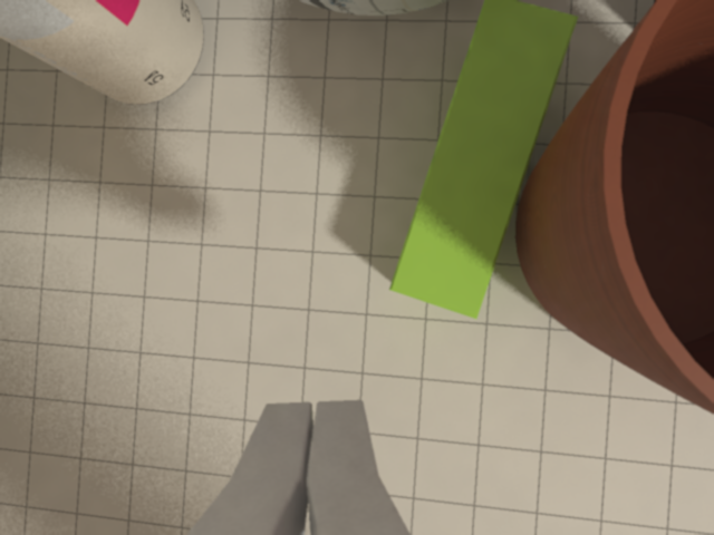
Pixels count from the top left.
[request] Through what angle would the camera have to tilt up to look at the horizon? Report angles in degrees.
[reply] roughly 82 deg
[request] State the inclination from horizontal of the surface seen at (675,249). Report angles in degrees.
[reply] roughly 0 deg
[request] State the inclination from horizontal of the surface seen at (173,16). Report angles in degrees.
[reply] roughly 90 deg
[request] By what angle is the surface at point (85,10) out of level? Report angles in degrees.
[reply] roughly 90 deg
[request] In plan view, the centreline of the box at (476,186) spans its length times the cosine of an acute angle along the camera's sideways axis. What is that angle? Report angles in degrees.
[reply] roughly 72 deg
